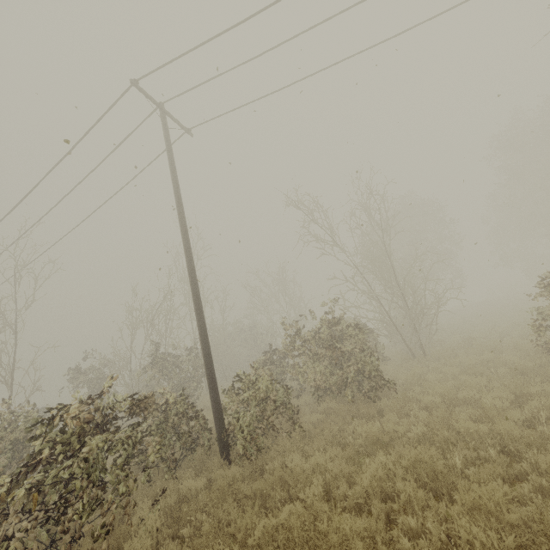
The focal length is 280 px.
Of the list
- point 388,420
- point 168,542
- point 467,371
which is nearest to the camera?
point 168,542

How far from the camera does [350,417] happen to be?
8.44 m

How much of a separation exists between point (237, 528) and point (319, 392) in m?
6.03

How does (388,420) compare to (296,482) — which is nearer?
(296,482)

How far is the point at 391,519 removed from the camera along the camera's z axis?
4.36 meters

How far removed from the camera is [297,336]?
1080 centimetres

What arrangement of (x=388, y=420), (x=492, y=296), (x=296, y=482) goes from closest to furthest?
(x=296, y=482)
(x=388, y=420)
(x=492, y=296)

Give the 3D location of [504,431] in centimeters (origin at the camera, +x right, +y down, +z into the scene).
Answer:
(423, 289, 507)

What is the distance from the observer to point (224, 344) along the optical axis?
74.1 feet

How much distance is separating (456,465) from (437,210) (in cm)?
3144

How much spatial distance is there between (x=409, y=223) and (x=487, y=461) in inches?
1224

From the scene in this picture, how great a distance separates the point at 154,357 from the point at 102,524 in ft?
40.2

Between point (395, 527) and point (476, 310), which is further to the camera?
point (476, 310)

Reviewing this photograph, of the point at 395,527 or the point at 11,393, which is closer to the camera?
the point at 395,527

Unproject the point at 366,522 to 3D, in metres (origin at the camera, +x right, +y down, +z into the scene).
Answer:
(1.40, 3.78, 4.21)

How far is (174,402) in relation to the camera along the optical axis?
865 centimetres

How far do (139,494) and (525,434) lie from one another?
332 inches

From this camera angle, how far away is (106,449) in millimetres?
5734

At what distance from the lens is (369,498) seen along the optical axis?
4.99m

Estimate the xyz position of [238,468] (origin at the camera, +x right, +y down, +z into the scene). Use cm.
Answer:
(-89, 473, 671)

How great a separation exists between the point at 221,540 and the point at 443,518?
3.54m

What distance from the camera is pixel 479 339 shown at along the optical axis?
1409 centimetres

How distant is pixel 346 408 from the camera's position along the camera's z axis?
8.59m
